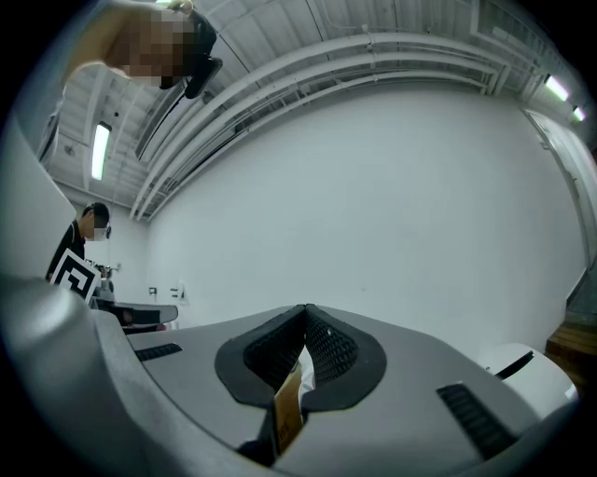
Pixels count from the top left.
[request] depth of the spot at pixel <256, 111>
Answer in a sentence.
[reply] From the lens, the spot at pixel <256, 111> is about 98.3 cm away.
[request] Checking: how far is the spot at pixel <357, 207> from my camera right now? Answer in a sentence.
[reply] The spot at pixel <357, 207> is at a depth of 70.5 cm.
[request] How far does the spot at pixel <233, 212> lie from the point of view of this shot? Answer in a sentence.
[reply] The spot at pixel <233, 212> lies at roughly 104.7 cm from the camera.
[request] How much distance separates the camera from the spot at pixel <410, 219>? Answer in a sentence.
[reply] The camera's distance to the spot at pixel <410, 219> comes out to 59.1 cm.
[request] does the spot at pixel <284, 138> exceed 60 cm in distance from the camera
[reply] Yes.
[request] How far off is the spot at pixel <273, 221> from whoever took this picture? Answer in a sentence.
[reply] The camera sees the spot at pixel <273, 221> at a depth of 88.0 cm.
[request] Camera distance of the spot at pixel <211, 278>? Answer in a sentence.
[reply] The camera depth at the spot at pixel <211, 278> is 100.8 cm.
